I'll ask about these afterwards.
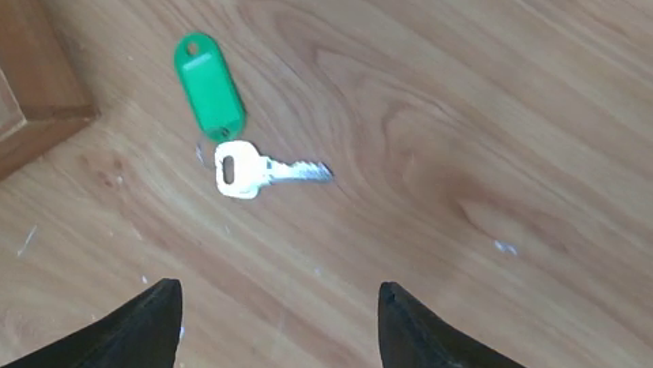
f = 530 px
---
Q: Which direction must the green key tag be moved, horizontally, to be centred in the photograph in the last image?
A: right
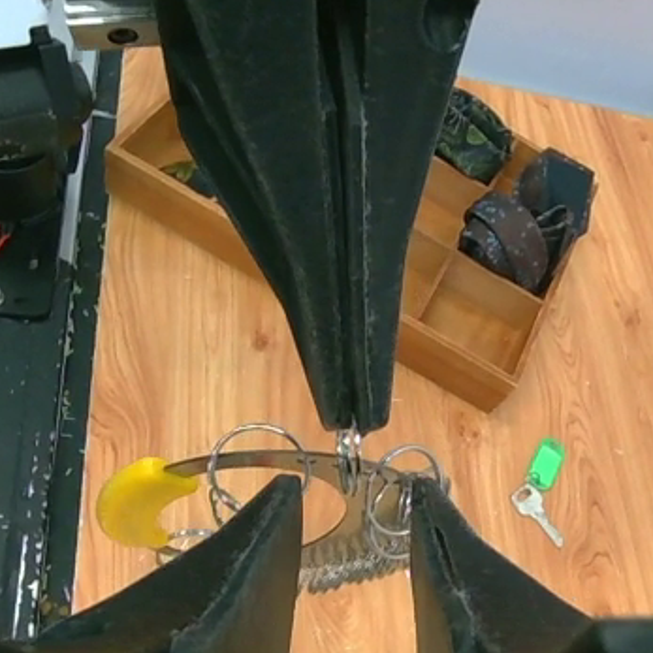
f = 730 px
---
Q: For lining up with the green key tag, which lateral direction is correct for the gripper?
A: right
